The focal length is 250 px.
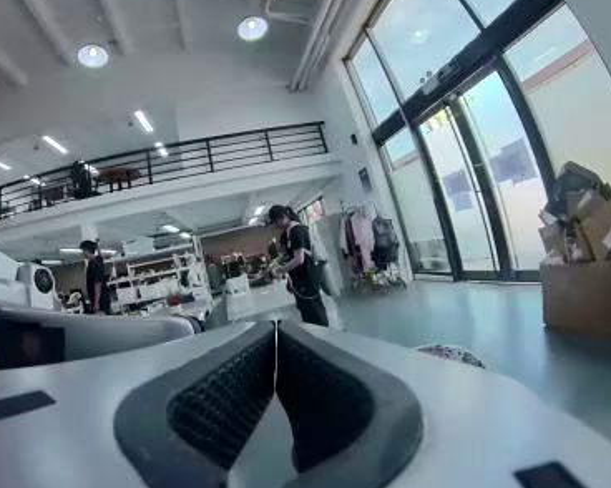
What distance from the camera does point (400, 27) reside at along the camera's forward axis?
280.3cm

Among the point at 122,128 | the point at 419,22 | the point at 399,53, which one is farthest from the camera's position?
the point at 122,128

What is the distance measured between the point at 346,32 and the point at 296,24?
54.33 inches

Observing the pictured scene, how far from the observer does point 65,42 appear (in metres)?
2.650

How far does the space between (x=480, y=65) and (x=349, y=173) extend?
9.893 feet

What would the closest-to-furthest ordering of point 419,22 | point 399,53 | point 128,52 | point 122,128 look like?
point 419,22 < point 399,53 < point 128,52 < point 122,128

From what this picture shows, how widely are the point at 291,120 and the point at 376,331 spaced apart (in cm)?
441.3

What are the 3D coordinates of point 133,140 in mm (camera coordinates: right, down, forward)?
(-5066, -2942, 5943)

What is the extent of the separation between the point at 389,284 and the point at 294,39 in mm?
5389

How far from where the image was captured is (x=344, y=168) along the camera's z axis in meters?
4.958

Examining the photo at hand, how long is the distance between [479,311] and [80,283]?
1064.5 cm

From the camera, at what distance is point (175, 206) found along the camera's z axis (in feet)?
14.109

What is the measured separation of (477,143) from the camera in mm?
2582

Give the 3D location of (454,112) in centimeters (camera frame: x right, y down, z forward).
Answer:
(192.5, -157.4, 269.3)

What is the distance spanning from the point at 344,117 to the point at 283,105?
4.990 ft

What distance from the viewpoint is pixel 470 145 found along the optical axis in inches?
104.94

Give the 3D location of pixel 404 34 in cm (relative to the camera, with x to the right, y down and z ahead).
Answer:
(155.7, -297.0, 281.3)

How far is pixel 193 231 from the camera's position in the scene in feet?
23.498

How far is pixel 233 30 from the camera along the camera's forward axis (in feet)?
12.829

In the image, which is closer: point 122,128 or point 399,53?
point 399,53

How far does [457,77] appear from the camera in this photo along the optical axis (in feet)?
7.806

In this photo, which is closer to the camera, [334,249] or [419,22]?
[419,22]

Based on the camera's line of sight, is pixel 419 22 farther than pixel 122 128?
No
